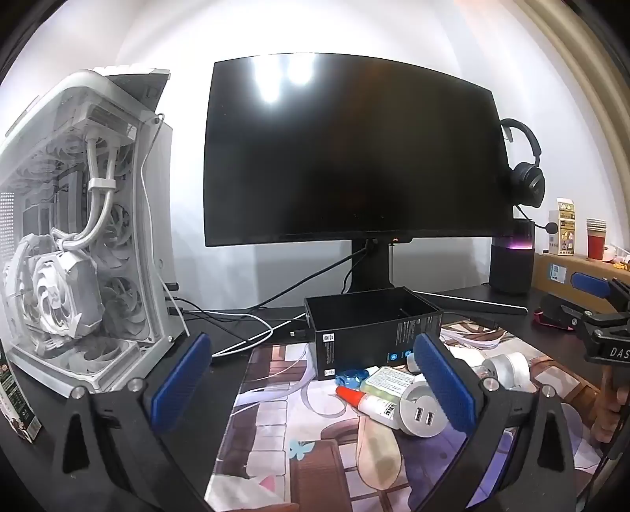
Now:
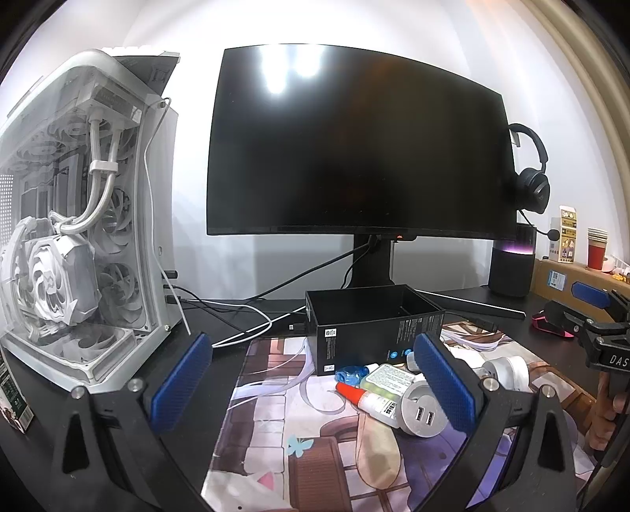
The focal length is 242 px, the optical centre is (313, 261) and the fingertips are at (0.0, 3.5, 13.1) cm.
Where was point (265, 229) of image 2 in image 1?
[265, 238]
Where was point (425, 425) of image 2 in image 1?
[424, 425]
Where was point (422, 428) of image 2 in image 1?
[422, 428]
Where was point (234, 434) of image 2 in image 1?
[237, 439]
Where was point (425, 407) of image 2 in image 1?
[424, 407]
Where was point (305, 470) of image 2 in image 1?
[306, 472]
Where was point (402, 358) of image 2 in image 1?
[402, 359]
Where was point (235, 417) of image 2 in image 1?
[238, 423]
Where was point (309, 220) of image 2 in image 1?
[308, 227]
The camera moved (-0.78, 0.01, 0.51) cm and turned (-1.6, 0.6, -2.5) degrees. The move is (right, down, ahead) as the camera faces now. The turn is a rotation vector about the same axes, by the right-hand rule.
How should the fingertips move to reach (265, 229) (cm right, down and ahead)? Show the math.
Match in image 1: (265, 238)
Lens distortion: small
With the camera's turn undone = (265, 238) rotated by (1.6, -0.6, 2.5) degrees = (263, 229)
Disparity in x = 263 − 265 = -2 px, too small to triangulate
Depth by eye ≈ 35.6 cm
Right of the camera ≈ -7.2 cm
Down from the camera ≈ -4.9 cm
From the fingertips = (right, down, depth) − fingertips = (-7.2, -4.9, 35.6) − (0.0, 3.5, 13.1) = (-7.2, -8.4, 22.5) cm
Between the fingers? no
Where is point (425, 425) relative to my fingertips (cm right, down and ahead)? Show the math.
Match in image 1: (424, 425)
Lens distortion: too large to triangulate
Depth by eye ≈ 16.2 cm
Right of the camera ≈ 10.0 cm
Down from the camera ≈ 14.6 cm
From the fingertips = (right, down, depth) − fingertips = (10.0, 14.6, 16.2) − (0.0, 3.5, 13.1) = (10.0, 11.1, 3.1) cm
Between the fingers? no
